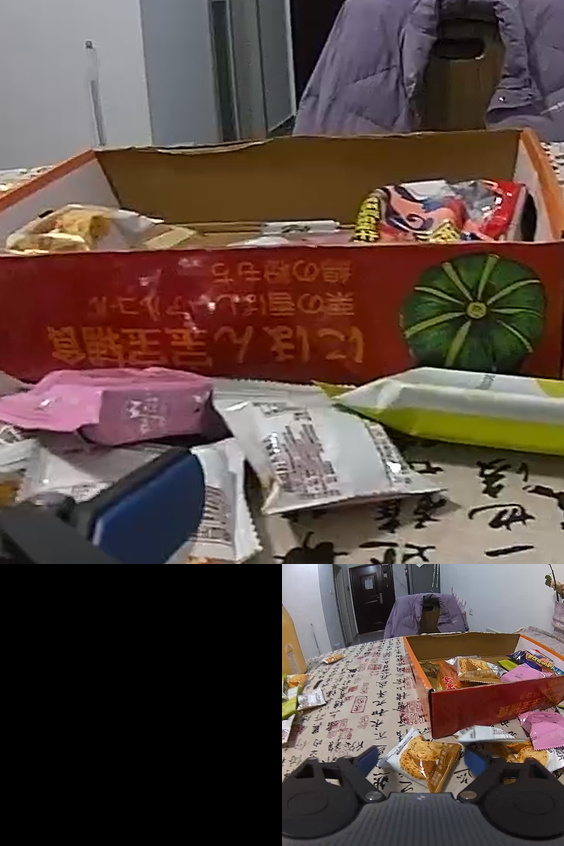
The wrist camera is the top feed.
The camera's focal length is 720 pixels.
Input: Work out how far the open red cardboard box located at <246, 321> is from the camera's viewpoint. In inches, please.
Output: 12.1
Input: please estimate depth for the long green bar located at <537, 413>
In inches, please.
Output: 9.1
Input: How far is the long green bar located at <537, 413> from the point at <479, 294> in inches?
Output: 2.4
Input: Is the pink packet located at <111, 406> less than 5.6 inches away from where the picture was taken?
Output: no
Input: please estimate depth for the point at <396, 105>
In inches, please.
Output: 49.3
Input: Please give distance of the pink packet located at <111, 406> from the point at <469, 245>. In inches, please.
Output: 5.7
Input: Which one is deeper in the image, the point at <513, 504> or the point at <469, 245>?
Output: point at <469, 245>
